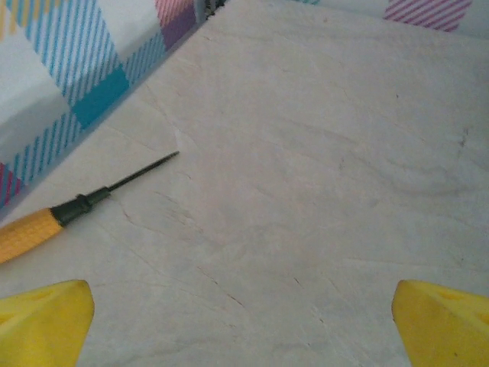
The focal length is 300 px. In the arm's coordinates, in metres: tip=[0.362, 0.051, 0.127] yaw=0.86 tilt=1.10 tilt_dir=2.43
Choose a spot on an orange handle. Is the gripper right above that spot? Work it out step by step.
Orange handle: pixel (46, 223)
Spot straight below the gripper: (240, 351)
Error right in the image ≈ -0.137 m
Error up in the image ≈ 0.078 m
Image right, in the arm's axes = (cos(yaw), sin(yaw)) = (cos(0.86), sin(0.86)) = (0.652, 0.758)
Image up, in the arm's axes = (-sin(yaw), cos(yaw)) = (-0.758, 0.652)
Move = error right × image right + error up × image up = -0.137 × (0.652, 0.758) + 0.078 × (-0.758, 0.652) = (-0.148, -0.053) m
Target = tip + move = (0.362, 0.051) + (-0.148, -0.053) = (0.214, -0.002) m
Length of the move = √((-0.148)² + (-0.053)²) = 0.157 m
Lined up (within 0.02 m)? 0.157 ≥ 0.02, so no
